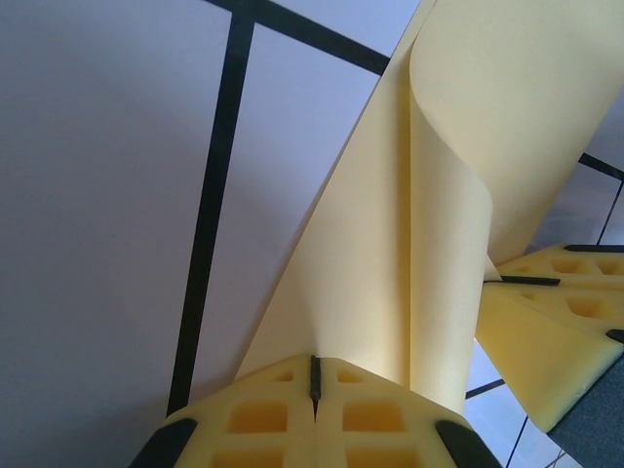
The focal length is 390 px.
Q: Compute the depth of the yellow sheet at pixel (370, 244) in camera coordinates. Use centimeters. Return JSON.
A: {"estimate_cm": 9}
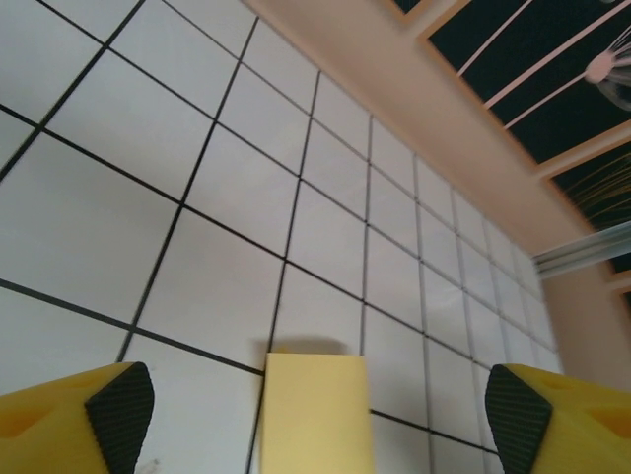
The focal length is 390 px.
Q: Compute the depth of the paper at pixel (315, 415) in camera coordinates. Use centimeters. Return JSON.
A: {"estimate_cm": 28}
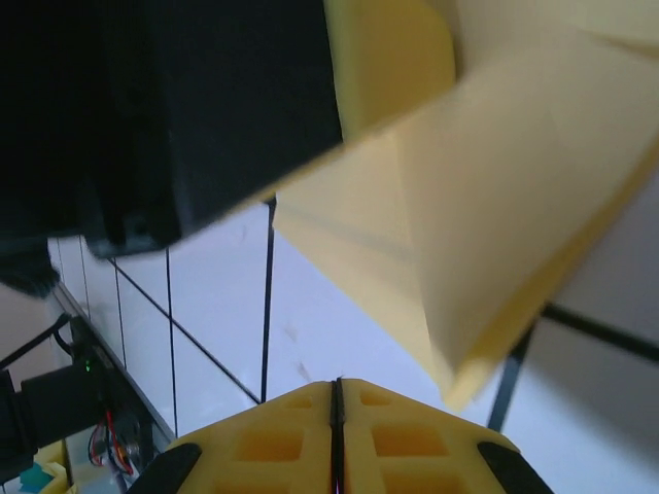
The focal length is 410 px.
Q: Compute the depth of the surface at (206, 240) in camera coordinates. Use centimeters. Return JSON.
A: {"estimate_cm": 20}
